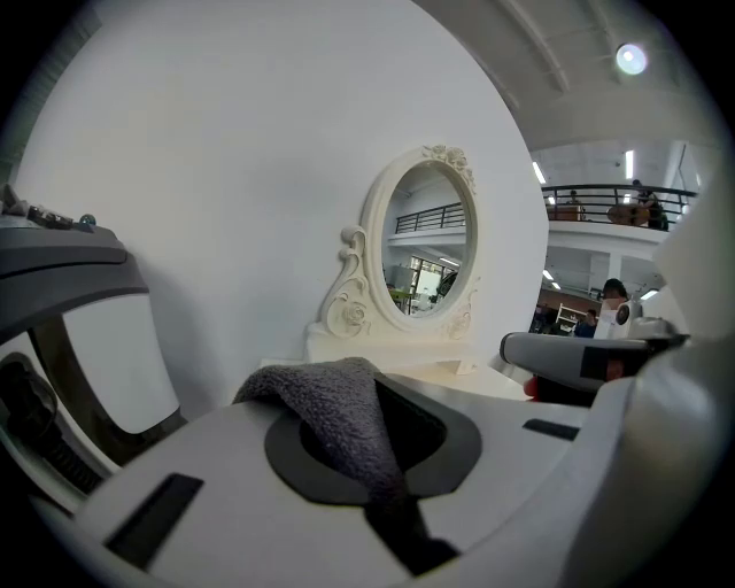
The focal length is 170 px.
**depth of the point at column 404, row 180
a) 50 cm
b) 27 cm
c) 7 cm
d) 14 cm**
a

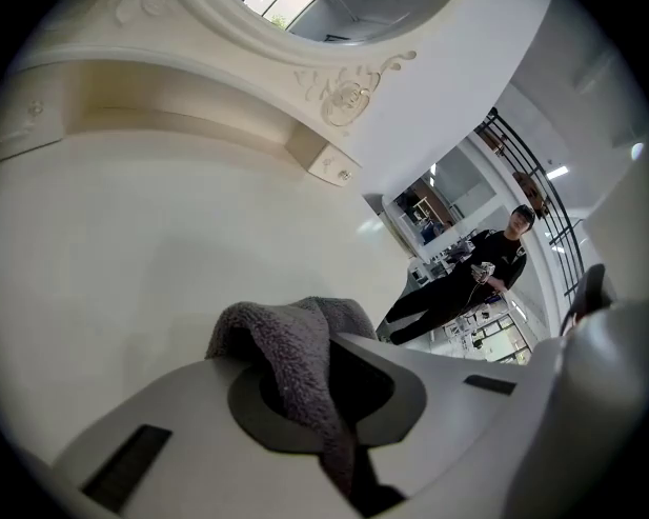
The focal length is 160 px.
**depth of the point at column 181, row 211
a) 3 cm
b) 10 cm
c) 5 cm**
b

